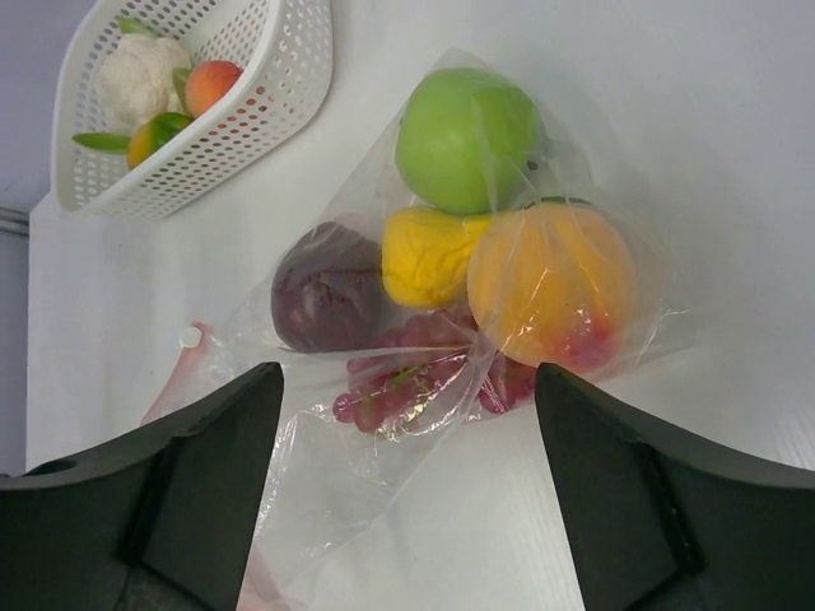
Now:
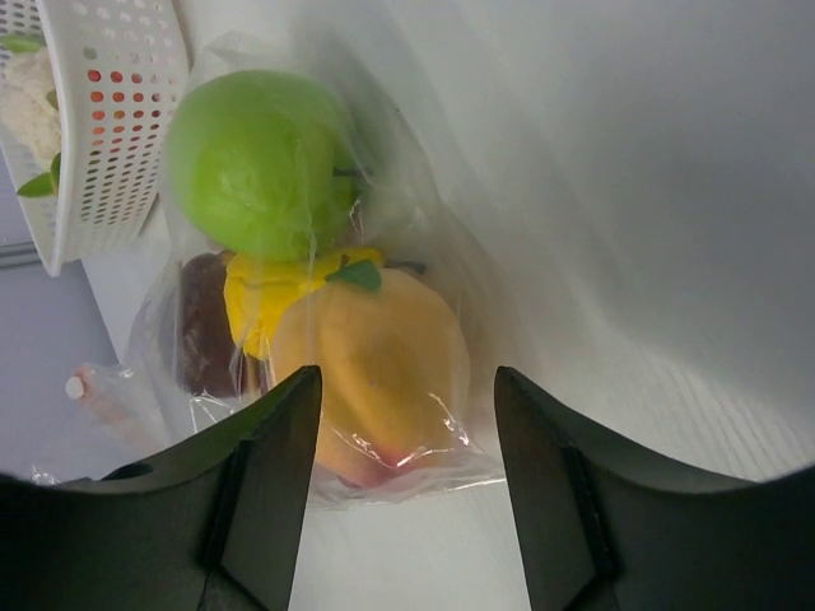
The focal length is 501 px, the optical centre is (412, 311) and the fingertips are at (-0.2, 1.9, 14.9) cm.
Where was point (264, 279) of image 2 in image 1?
[431, 220]
